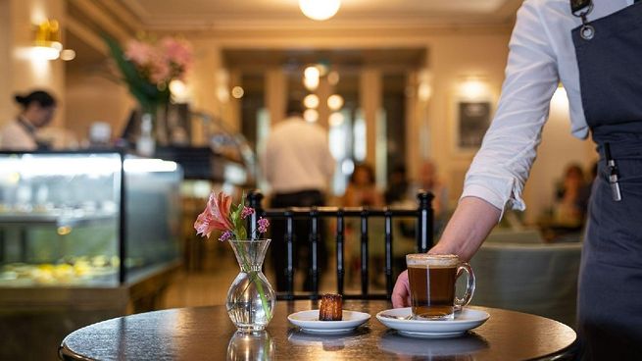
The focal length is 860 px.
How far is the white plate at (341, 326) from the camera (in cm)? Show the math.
Opposite edges: (287, 318), (370, 318)
True size ≈ 13.0 cm
Apparent size = 370 - 287 = 83 px
Depth = focal length · true size / apparent size = 860 · 13.0 / 83 = 134.7 cm
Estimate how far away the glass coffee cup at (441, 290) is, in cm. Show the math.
Opposite edges: (408, 286), (475, 286)
True size ≈ 10.3 cm
Apparent size = 475 - 408 = 67 px
Depth = focal length · true size / apparent size = 860 · 10.3 / 67 = 132.2 cm
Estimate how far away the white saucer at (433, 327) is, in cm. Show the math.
Opposite edges: (376, 317), (490, 316)
True size ≈ 16.9 cm
Apparent size = √((490 - 376)² + (317 - 316)²) = 114 px
Depth = focal length · true size / apparent size = 860 · 16.9 / 114 = 127.5 cm
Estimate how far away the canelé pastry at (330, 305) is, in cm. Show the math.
Opposite edges: (330, 293), (330, 321)
True size ≈ 4.5 cm
Apparent size = 321 - 293 = 28 px
Depth = focal length · true size / apparent size = 860 · 4.5 / 28 = 138.2 cm
